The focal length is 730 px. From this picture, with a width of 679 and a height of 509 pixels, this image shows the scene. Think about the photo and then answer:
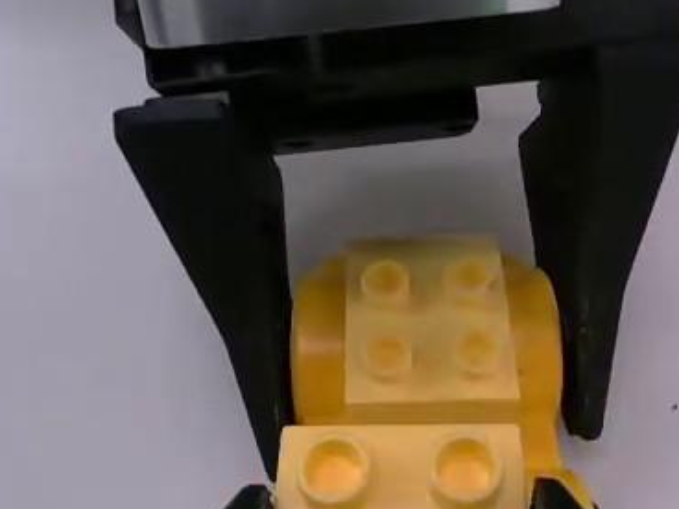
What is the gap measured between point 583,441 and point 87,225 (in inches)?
5.72

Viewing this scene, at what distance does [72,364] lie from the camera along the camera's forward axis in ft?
0.600

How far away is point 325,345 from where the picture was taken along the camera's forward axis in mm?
136

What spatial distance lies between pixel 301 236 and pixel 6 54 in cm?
13.9

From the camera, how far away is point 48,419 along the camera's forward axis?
17.4cm

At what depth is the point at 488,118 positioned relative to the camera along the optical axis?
22.7 centimetres

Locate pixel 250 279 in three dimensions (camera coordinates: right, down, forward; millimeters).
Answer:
(-16, 5, 132)

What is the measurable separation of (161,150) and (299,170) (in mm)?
98

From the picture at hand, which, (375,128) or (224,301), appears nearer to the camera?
(224,301)

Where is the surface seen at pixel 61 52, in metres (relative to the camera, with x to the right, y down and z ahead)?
(-0.097, -0.071, 0.263)

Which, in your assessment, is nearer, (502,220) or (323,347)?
(323,347)

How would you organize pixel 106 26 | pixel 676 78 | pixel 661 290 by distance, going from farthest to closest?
1. pixel 106 26
2. pixel 661 290
3. pixel 676 78

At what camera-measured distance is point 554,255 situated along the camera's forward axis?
14.5 cm

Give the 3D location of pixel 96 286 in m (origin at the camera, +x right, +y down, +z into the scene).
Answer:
(-0.064, 0.009, 0.197)

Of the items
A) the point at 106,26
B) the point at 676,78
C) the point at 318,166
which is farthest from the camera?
the point at 106,26

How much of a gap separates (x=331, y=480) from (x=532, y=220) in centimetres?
9.2

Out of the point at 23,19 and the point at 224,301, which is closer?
the point at 224,301

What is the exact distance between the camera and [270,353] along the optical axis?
138mm

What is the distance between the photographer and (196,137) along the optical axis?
4.83 inches

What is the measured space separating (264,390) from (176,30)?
0.076 metres

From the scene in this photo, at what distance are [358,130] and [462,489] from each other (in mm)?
87

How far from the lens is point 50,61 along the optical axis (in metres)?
0.260

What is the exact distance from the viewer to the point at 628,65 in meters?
0.118
